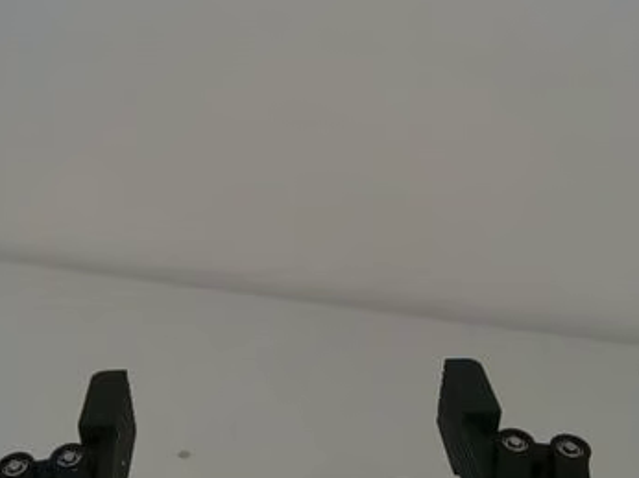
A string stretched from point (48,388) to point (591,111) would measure 13.1 in.
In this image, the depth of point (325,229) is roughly 18.3 in.
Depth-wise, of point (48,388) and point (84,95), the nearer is point (48,388).
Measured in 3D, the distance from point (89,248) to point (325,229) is 6.6 in.
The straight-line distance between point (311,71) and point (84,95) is 5.7 in.
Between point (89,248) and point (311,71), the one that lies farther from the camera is point (89,248).
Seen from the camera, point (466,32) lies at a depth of 15.6 in.
